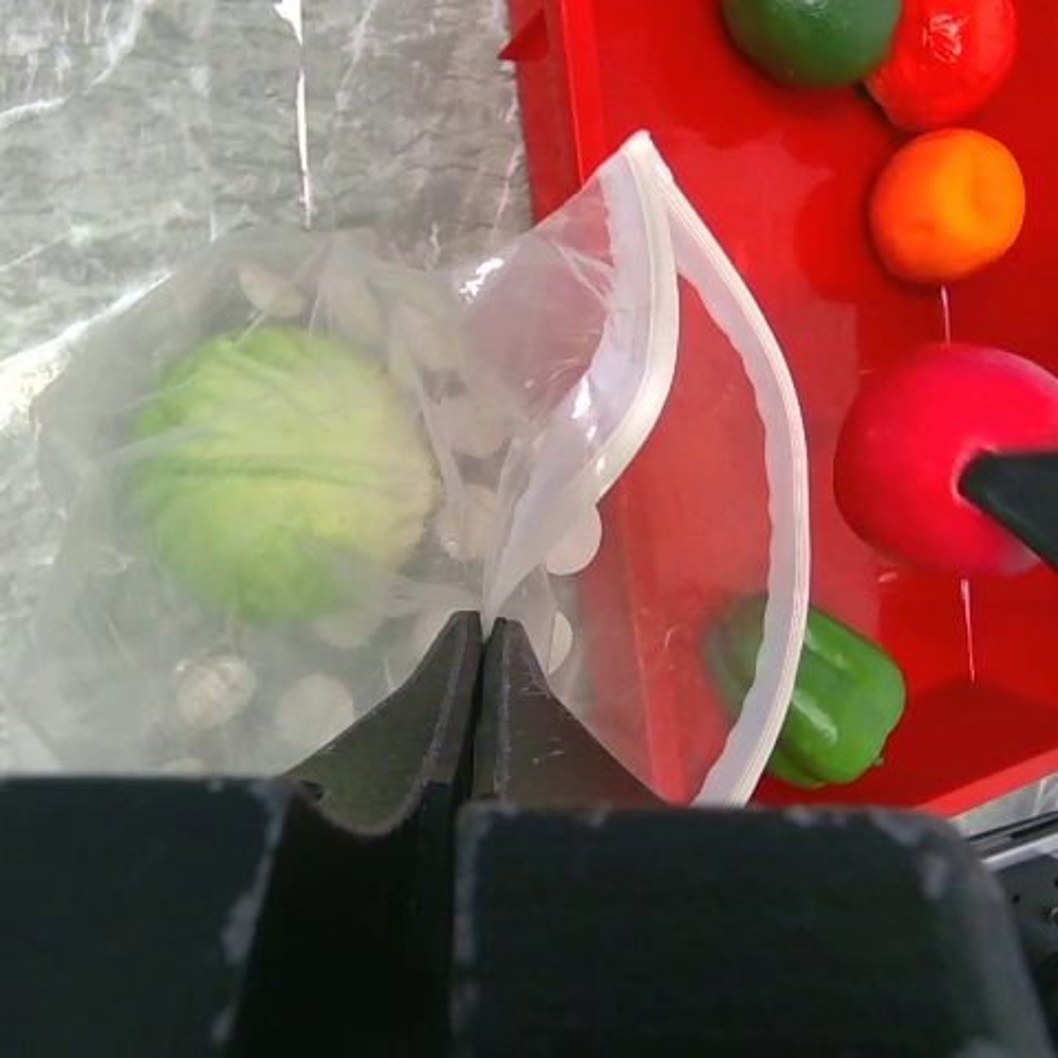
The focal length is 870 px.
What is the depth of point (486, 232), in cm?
37.3
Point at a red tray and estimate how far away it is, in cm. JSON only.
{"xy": [776, 166], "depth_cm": 43.1}
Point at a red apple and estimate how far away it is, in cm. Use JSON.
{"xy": [953, 402], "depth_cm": 25.9}
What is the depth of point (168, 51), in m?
0.316
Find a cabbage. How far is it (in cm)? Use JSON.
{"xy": [281, 457], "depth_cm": 27.9}
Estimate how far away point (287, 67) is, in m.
0.335
